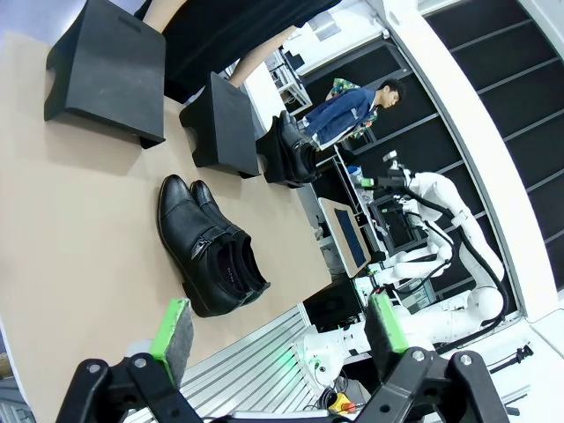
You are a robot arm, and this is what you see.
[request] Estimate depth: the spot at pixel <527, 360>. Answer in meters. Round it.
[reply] Approximately 2.6 metres.
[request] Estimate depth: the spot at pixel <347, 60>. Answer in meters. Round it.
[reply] Approximately 4.9 metres.
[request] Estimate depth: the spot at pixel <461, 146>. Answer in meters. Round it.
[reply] Approximately 4.2 metres.
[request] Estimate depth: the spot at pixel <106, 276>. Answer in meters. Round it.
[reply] Approximately 0.4 metres.
